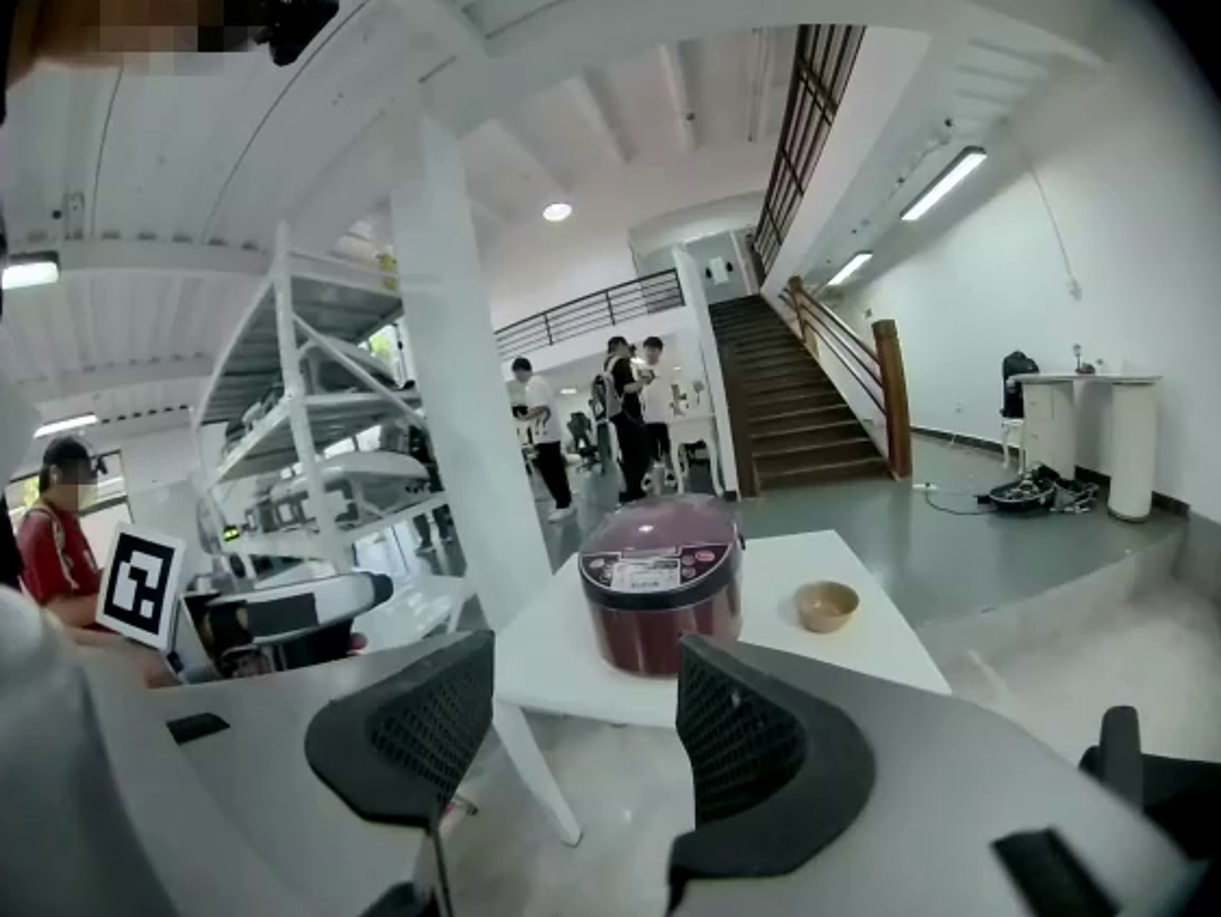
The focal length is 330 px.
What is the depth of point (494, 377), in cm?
120.1
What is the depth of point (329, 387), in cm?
89.9
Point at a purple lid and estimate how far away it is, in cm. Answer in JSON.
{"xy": [670, 520], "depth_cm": 50.9}
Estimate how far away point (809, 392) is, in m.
3.274
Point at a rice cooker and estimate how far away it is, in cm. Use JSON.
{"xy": [659, 570], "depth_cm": 40.6}
